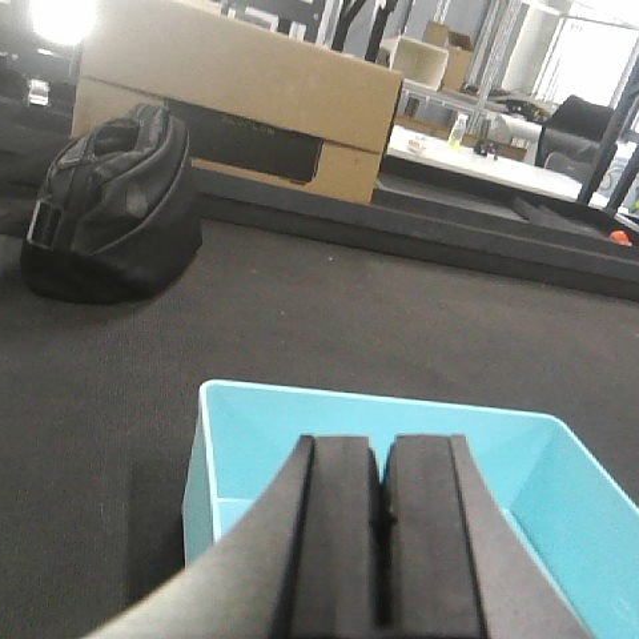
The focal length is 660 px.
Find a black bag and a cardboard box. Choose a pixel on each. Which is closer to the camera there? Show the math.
Black bag: at (111, 200), depth ~ 68.2 cm
Cardboard box: at (238, 93), depth ~ 103.2 cm
Comparison: 68.2 < 103.2
Answer: black bag
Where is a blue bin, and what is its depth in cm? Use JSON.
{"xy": [623, 534], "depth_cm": 48.6}
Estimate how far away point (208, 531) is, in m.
0.36
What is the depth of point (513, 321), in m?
1.09
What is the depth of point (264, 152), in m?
1.08
